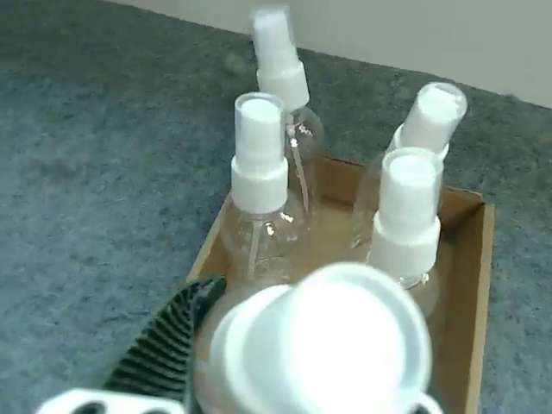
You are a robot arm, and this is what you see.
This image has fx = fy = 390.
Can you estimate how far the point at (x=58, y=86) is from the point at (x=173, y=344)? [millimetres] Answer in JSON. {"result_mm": 356}
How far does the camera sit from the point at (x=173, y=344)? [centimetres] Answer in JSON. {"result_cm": 8.7}
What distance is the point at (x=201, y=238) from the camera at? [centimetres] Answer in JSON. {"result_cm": 27.2}
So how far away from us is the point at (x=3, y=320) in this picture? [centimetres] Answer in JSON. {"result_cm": 24.6}
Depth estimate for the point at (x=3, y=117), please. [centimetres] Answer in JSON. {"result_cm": 34.0}
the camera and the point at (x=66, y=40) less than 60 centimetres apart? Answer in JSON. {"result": true}
